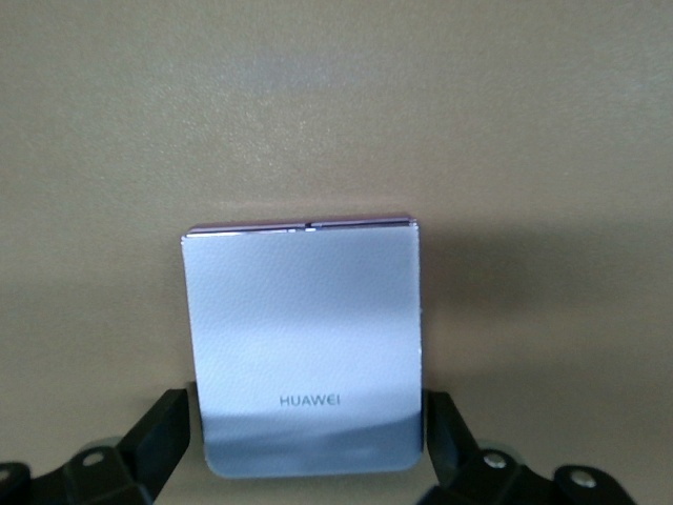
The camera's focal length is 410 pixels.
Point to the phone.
column 306, row 348

